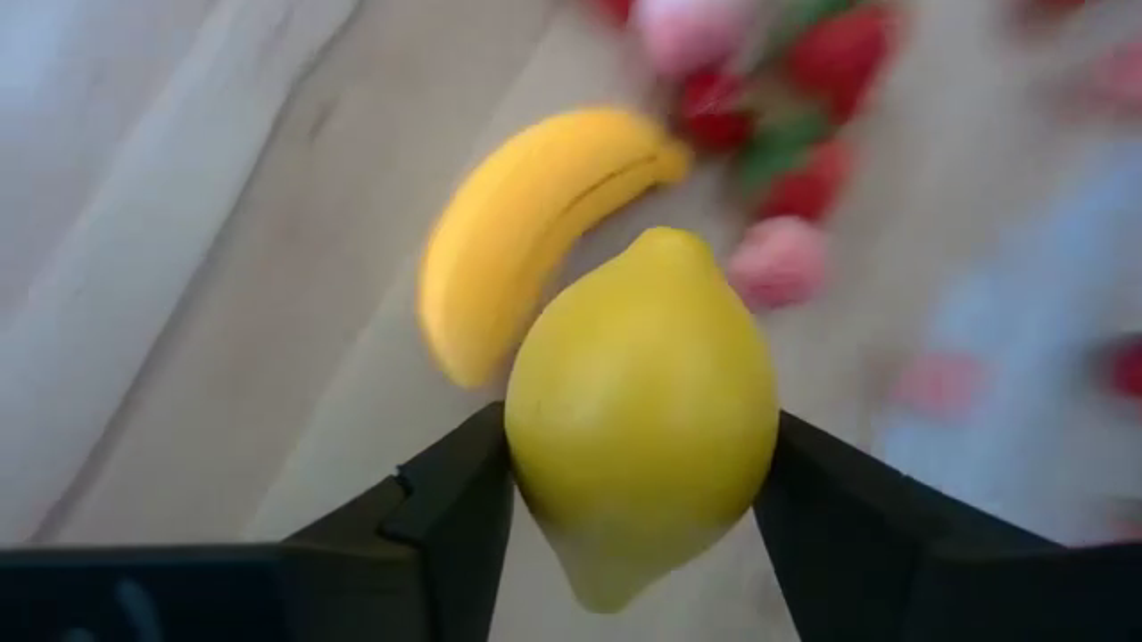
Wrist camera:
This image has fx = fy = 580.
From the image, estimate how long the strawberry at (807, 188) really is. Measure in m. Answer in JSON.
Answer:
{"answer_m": 0.025}
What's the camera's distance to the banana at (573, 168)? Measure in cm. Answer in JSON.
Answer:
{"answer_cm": 15.8}
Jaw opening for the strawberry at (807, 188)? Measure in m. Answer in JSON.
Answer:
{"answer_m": 0.017}
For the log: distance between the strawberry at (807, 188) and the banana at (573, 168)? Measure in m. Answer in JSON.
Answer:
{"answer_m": 0.069}
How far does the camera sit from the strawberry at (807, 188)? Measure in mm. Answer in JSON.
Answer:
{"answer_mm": 168}
